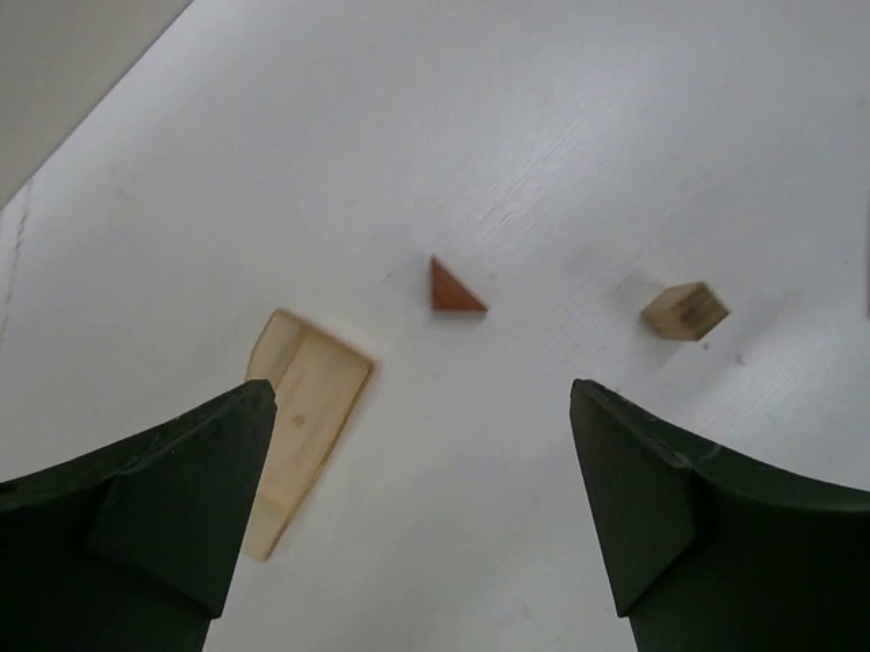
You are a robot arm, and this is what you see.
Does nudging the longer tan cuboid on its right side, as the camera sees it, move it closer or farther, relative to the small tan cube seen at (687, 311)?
farther
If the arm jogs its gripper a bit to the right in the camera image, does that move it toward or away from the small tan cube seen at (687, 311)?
toward
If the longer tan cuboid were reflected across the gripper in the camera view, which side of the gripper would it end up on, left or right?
right
